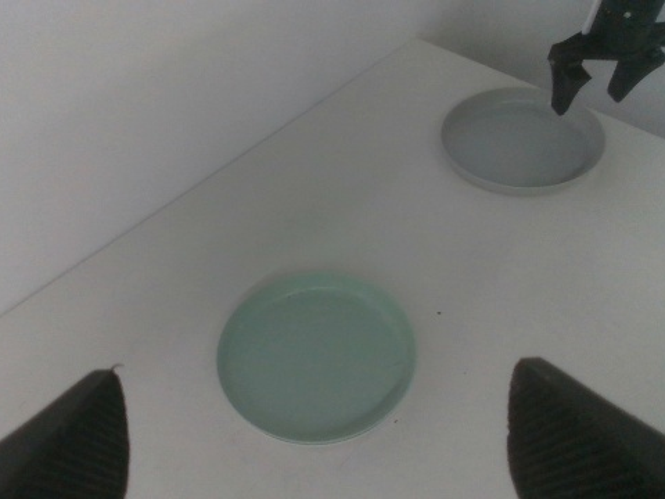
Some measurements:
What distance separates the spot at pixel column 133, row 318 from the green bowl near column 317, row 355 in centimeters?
20.8

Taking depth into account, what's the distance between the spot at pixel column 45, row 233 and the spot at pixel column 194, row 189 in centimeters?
19.5

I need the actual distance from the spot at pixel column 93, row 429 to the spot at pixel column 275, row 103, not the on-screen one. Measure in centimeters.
74.1

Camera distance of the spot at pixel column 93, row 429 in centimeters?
10.0

